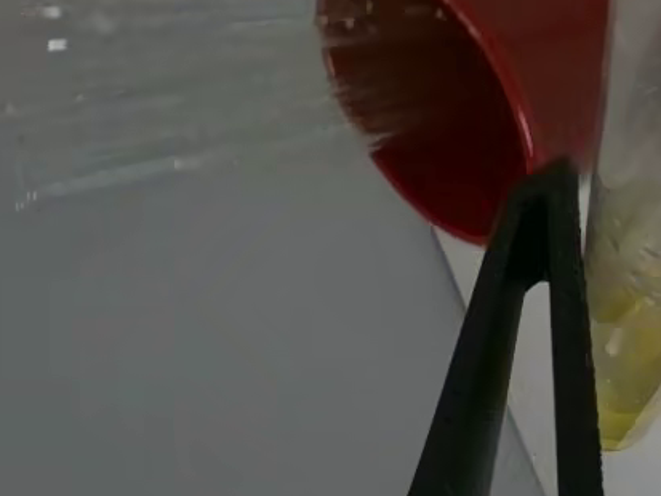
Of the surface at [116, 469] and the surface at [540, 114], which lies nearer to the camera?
Of the surface at [116, 469] and the surface at [540, 114], the one in front from the camera's view is the surface at [540, 114].

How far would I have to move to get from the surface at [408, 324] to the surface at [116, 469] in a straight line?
In the real scene, the surface at [408, 324] and the surface at [116, 469] are separated by 14.2 cm, point to point.

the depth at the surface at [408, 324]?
From the viewpoint of this photo, the surface at [408, 324] is 49.9 cm away.

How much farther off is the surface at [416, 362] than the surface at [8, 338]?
Compared with the surface at [8, 338], the surface at [416, 362] is farther from the lens by 8.2 cm.

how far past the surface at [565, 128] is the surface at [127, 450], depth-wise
From the viewpoint, the surface at [127, 450] is farther than the surface at [565, 128] by approximately 22.4 cm.

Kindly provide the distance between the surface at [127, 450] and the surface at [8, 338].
The straight-line distance between the surface at [127, 450] and the surface at [8, 338] is 6.6 cm.

